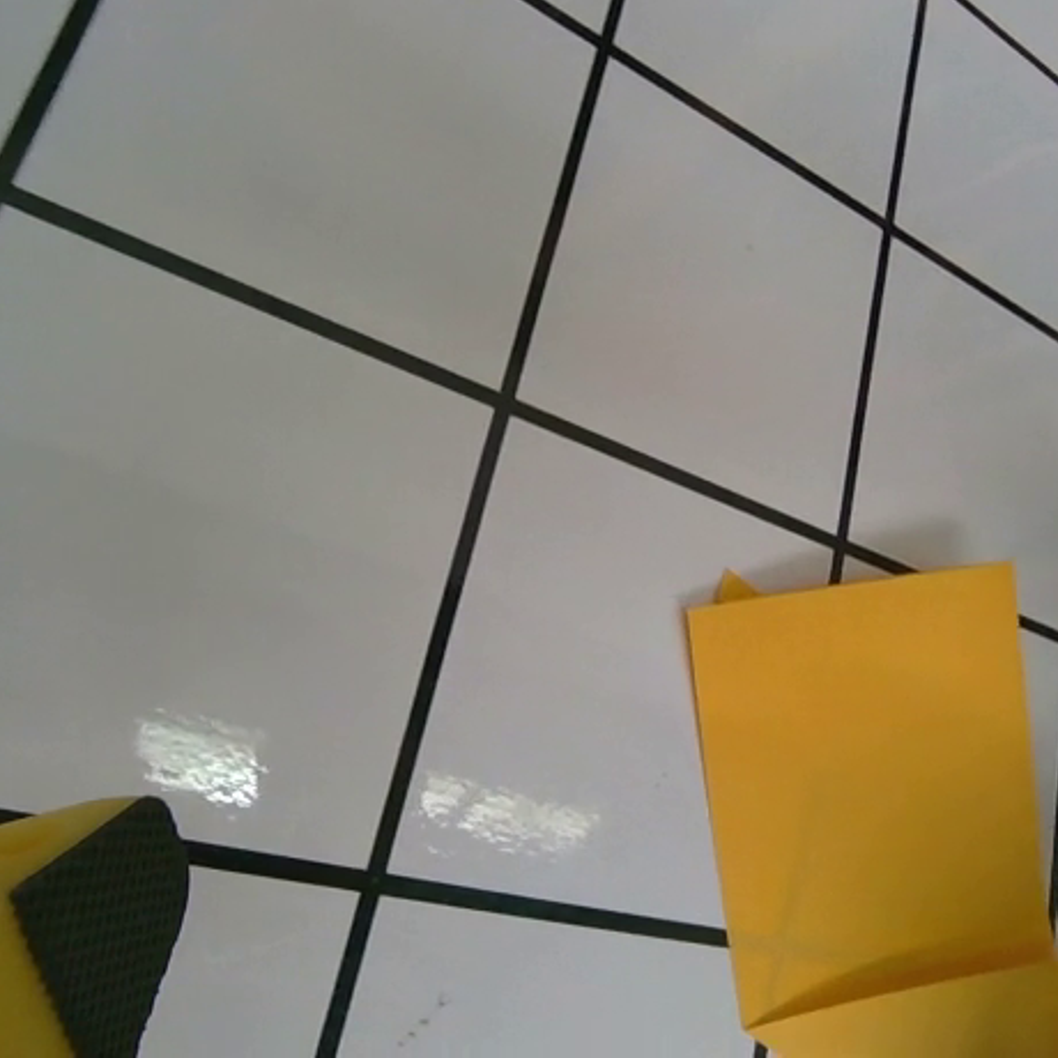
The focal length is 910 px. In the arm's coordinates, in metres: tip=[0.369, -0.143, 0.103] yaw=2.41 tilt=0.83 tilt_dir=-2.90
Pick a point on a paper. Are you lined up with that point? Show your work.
Paper: at (865, 783)
Going straight down, the gripper lands at: (362, 773)
Error right in the picture ~ 0.124 m
Error up in the picture ~ -0.007 m
Picture right, in the arm's axes = (cos(yaw), sin(yaw)) = (cos(2.41), sin(2.41)) = (-0.744, 0.668)
Picture up, in the arm's axes = (-sin(yaw), cos(yaw)) = (-0.668, -0.744)
Move = error right * picture right + error up * picture up = 0.124 * (-0.744, 0.668) + (-0.007) * (-0.668, -0.744) = (-0.088, 0.088) m
Goal = tip + move = (0.369, -0.143) + (-0.088, 0.088) = (0.281, -0.055) m
Length of the move = sqrt((-0.088)**2 + 0.088**2) = 0.124 m
Lined up (within 0.02 m)? 0.124 >= 0.02, so no
